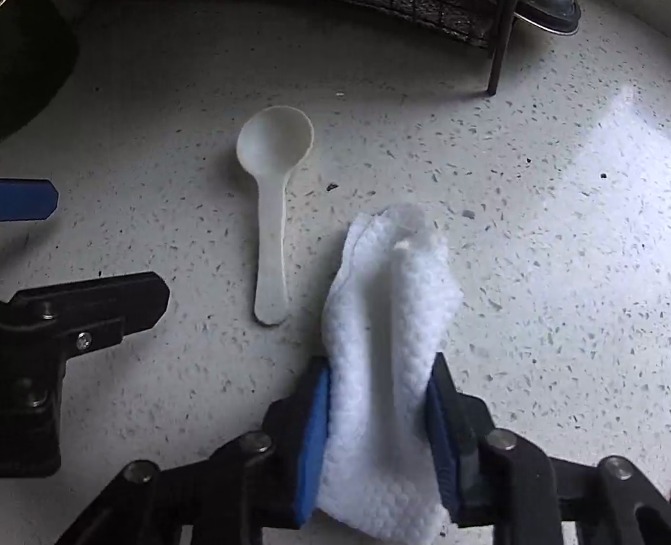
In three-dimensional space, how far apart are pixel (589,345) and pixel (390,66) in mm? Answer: I get 126 mm.
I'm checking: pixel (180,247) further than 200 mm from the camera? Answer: no
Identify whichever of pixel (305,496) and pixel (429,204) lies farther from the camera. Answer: Looks like pixel (429,204).
